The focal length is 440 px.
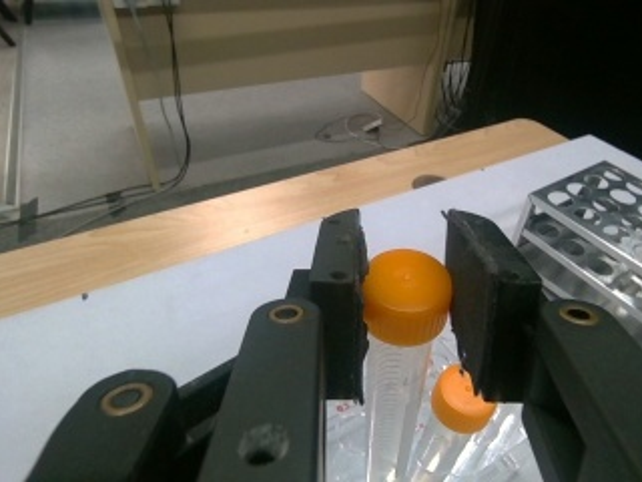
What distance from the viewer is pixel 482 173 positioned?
468 millimetres

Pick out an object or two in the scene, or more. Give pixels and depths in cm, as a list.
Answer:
- orange-capped tube [406,296]: 9.2 cm

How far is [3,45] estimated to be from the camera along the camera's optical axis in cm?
278.4

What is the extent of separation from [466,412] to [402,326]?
6.6 cm

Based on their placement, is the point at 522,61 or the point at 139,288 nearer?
the point at 139,288

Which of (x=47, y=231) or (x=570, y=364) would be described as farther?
(x=47, y=231)

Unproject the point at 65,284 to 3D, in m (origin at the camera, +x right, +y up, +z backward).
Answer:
(-0.205, -0.035, -0.369)

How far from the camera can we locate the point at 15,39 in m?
2.88

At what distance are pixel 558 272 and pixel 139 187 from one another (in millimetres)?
1594

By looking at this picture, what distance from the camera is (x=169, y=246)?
0.41m

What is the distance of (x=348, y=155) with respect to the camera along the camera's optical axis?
181.1 centimetres

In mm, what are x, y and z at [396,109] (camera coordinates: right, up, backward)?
(361, 626, -2050)

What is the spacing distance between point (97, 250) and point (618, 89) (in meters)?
1.21

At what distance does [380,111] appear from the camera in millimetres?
2143

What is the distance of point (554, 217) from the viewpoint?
0.995 ft

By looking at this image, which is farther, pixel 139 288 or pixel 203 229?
pixel 203 229

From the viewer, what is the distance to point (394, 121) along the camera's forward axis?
206.9cm
